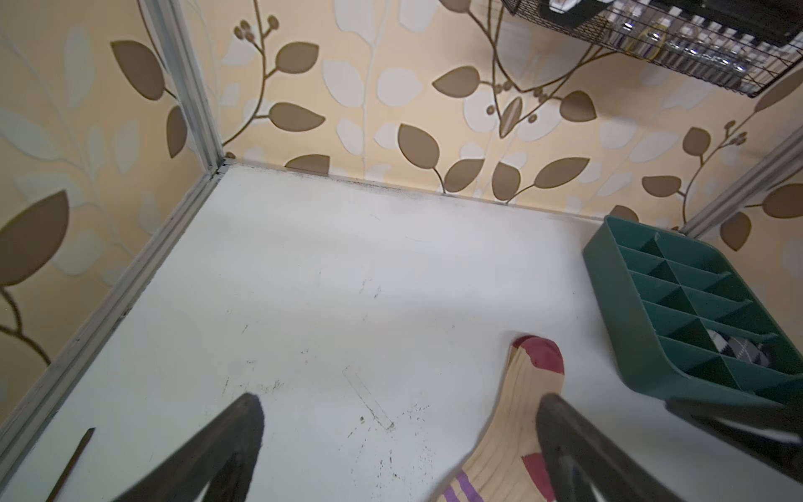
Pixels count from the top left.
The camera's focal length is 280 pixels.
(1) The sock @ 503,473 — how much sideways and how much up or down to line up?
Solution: Needs 118 mm to the right and 265 mm down to point at the sock @ 503,473.
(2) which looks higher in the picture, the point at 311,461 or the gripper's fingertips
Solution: In the picture, the gripper's fingertips appear higher than the point at 311,461.
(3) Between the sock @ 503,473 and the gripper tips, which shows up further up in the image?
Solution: In the image, the gripper tips appear further up.
